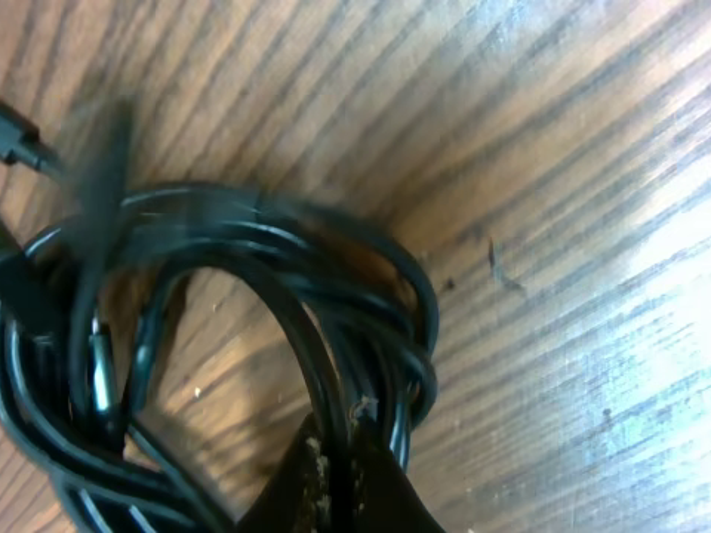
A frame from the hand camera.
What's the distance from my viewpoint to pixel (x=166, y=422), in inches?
5.8in
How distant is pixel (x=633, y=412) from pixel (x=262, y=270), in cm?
9.2cm
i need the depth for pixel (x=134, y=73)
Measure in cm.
11.5cm
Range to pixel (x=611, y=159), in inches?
3.8in
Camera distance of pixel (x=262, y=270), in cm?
11.1cm
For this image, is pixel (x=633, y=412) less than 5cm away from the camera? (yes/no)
no
